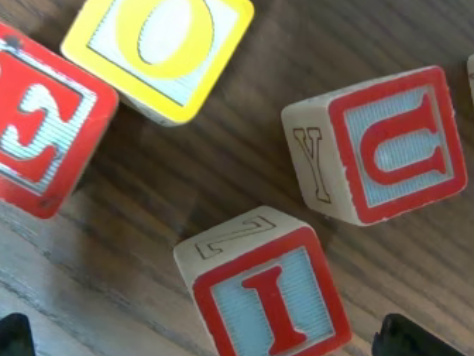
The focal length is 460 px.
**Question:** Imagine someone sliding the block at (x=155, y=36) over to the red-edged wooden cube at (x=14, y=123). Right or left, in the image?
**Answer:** left

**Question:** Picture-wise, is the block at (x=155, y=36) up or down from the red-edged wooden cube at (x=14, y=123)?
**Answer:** up

